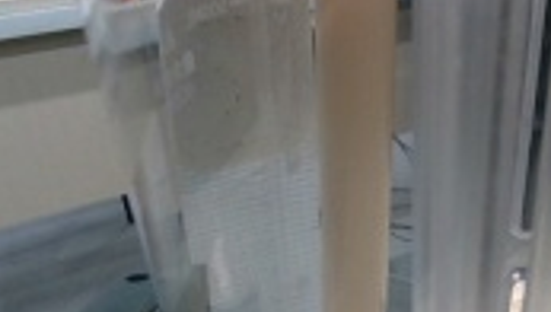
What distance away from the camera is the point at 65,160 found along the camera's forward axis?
1.617 metres

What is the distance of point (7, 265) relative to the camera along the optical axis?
216.9 cm

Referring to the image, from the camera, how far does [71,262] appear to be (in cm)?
213.6

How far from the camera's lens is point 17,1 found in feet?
4.819

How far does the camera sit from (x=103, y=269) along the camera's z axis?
208.6cm

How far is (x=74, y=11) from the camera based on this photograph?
149.1 cm

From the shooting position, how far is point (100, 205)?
2515 millimetres

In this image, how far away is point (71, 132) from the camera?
1.602 meters
